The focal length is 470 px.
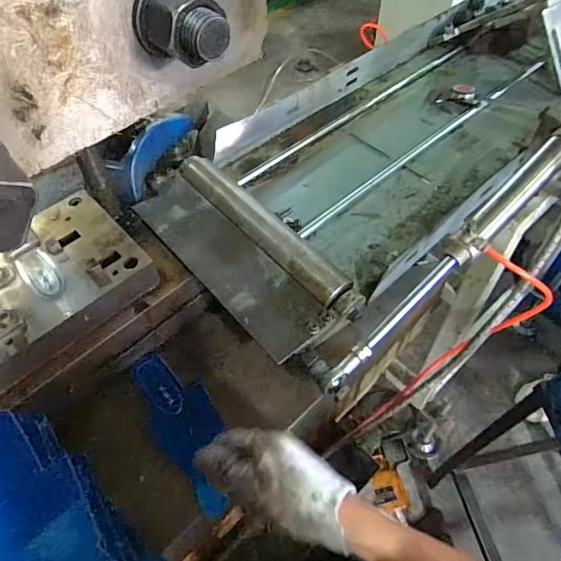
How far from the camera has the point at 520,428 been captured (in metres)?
1.367

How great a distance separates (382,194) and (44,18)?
0.519 m

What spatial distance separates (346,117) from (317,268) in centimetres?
32.0

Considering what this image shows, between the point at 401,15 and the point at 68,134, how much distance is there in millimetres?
1700

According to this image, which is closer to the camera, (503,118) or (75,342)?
(75,342)

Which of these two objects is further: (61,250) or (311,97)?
(311,97)

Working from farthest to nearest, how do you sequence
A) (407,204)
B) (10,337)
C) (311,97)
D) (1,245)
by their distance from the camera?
(311,97), (407,204), (10,337), (1,245)

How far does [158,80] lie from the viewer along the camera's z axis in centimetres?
25.6

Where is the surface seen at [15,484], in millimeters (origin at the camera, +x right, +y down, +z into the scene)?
(-221, 167, 401)

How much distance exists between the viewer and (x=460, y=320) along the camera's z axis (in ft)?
2.836

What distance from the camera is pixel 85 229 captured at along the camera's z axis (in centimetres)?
54.5

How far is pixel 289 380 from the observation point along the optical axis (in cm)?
55.8

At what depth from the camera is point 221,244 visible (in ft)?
1.862

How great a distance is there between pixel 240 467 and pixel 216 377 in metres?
0.211

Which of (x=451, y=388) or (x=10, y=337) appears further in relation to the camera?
(x=451, y=388)

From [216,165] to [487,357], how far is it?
3.875ft

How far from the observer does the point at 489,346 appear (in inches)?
58.74

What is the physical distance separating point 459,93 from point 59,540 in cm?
79.8

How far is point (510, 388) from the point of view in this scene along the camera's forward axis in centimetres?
149.0

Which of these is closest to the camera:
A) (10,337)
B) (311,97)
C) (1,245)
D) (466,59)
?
(1,245)

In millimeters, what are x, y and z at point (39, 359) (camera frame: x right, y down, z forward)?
(-245, 79, 477)

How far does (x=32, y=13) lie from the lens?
190 millimetres

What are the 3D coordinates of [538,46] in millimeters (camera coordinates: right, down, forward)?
(473, -433, 835)
